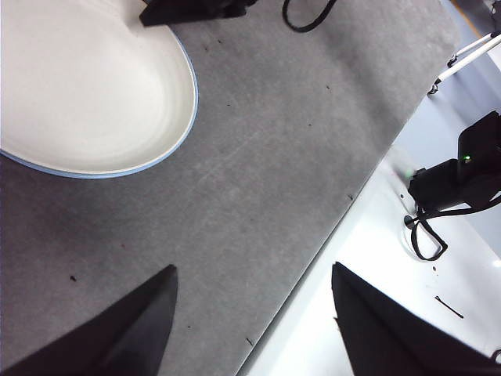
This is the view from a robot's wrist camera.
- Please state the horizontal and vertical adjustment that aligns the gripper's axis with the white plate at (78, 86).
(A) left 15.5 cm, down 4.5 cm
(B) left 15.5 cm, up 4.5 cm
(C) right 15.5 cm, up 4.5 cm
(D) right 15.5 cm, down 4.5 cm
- (B)
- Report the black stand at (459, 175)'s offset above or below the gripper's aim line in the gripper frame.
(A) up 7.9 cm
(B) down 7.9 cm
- (B)
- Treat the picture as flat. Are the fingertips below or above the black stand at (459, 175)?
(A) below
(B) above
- (A)
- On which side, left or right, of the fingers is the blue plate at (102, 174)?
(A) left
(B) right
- (A)
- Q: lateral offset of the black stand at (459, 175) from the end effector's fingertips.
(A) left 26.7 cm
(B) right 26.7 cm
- (B)
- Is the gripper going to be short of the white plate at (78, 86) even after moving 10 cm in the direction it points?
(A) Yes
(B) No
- (A)
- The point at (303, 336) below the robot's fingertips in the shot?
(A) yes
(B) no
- (A)
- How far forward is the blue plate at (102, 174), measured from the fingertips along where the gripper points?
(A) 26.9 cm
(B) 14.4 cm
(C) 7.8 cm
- (B)
